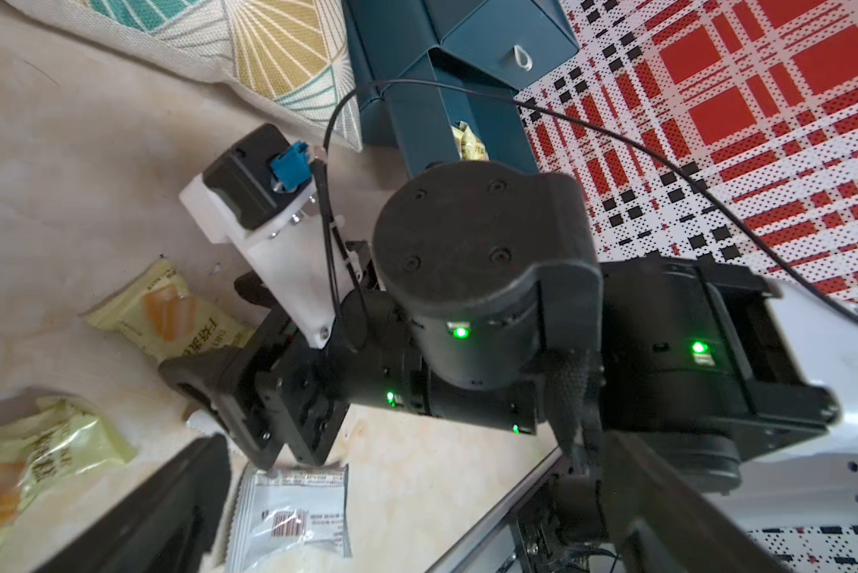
From the look of it, the white barcode-up packet at (292, 503) is 25.0 centimeters from the camera.
The approach depth from the fingertips to the yellow cookie packet at (164, 319) is about 13.8 centimeters.
The horizontal and vertical correction to target the white barcode-up packet at (292, 503) is 7.4 centimeters left and 16.8 centimeters down.
The lateral offset of the yellow cookie packet at (164, 319) from the gripper fingertips is 15.3 centimeters left.
